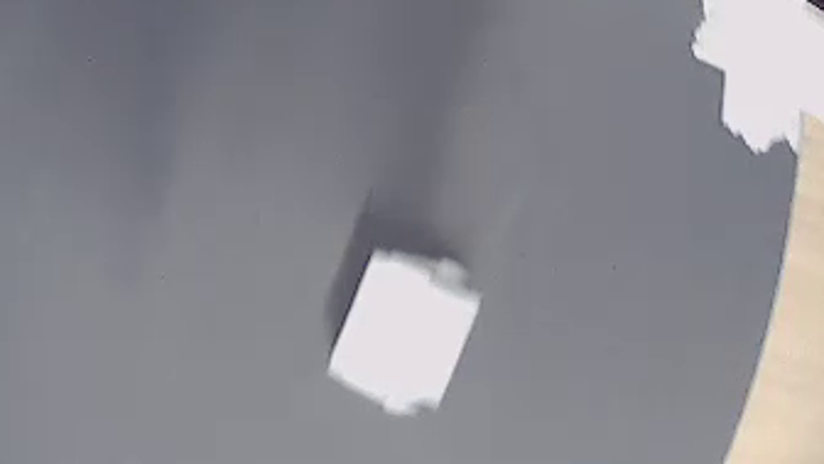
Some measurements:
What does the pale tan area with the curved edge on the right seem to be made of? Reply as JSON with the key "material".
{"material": "wood"}
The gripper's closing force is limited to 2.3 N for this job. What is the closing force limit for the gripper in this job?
The closing force limit is 2.3 N.
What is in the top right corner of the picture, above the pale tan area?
It is a bright white object with a jagged, uneven edge.
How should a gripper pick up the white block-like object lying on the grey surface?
Grip it gently across two opposite straight sides, with the jaws turned to match its tilt.
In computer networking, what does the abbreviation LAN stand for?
Local area network
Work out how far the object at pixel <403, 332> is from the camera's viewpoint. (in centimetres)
13.7 cm.
